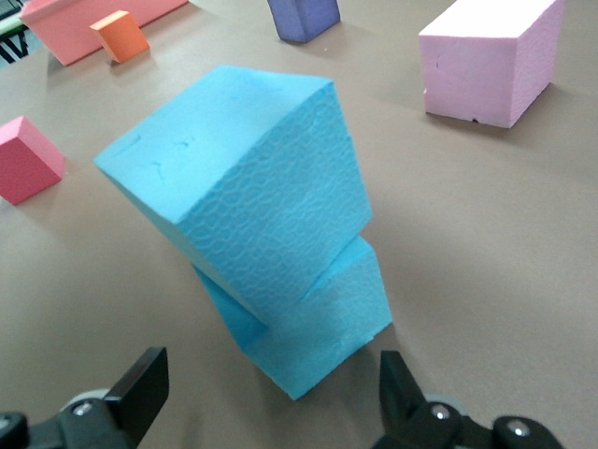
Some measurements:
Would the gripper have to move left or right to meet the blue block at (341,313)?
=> right
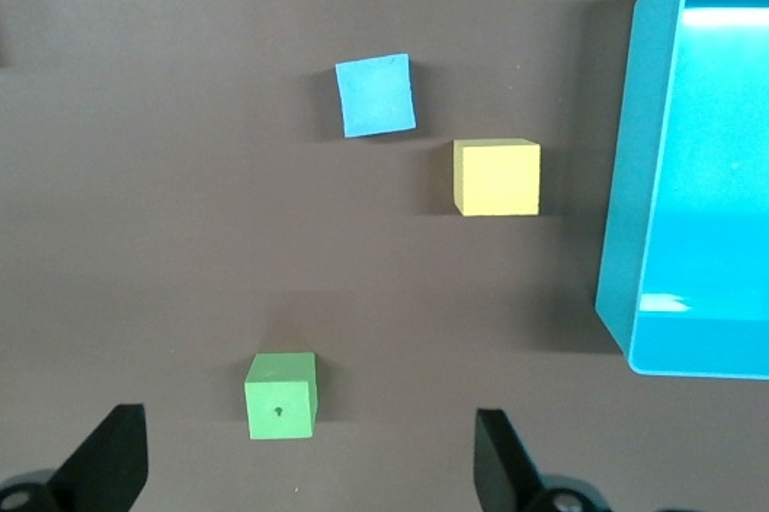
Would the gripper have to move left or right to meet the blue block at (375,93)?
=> right
